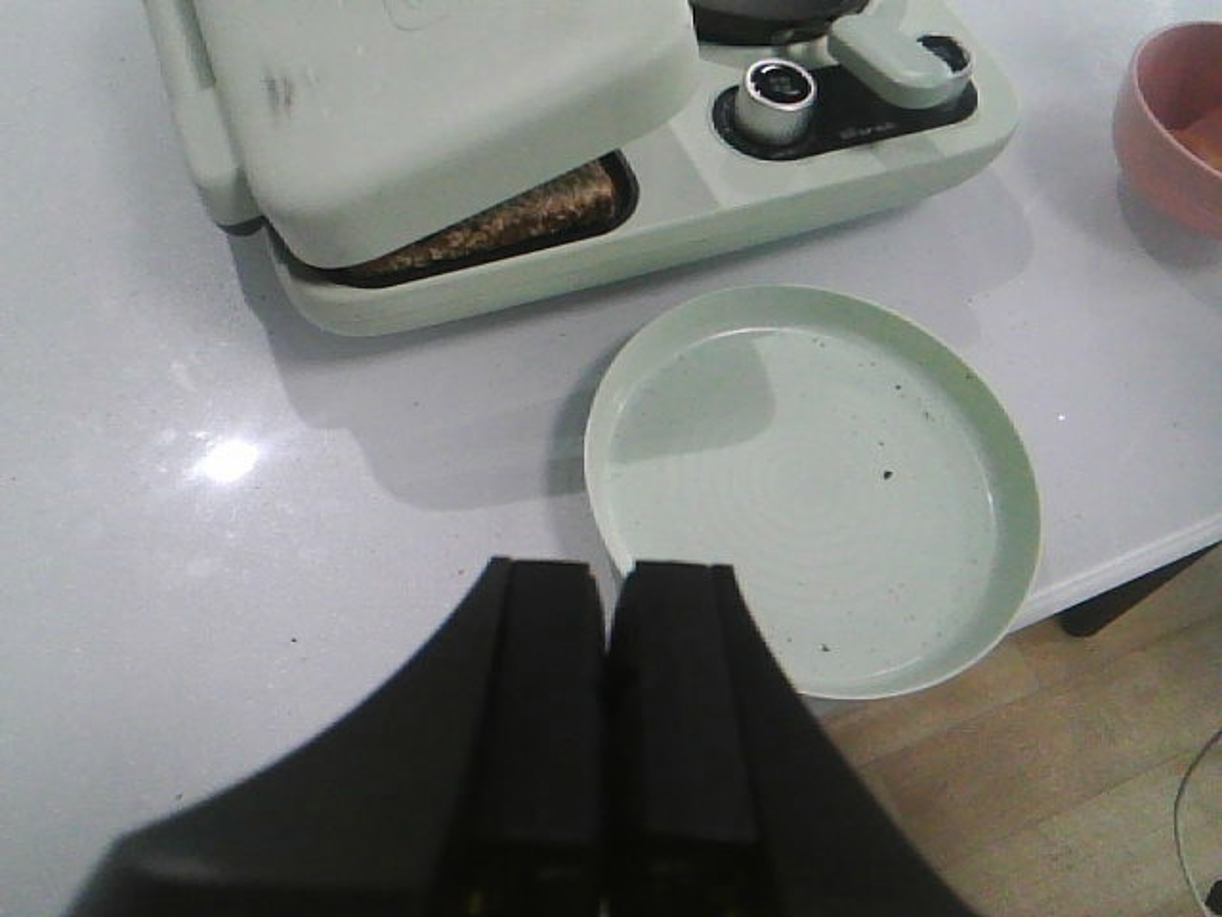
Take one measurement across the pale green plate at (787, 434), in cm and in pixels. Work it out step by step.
True size: about 18.1 cm
Edges: (623, 350), (1013, 612)
Size in pixels = sqrt((1013 - 623)^2 + (612 - 350)^2) = 470 px
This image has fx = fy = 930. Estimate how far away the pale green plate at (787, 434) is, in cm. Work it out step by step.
Depth = focal length * true size / size in pixels = 930 * 18.1 / 470 = 35.8 cm
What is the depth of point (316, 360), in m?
0.395
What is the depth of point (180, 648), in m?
0.329
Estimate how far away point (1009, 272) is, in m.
0.464
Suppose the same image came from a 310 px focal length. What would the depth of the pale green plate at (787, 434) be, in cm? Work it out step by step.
Depth = focal length * true size / size in pixels = 310 * 18.1 / 470 = 11.9 cm
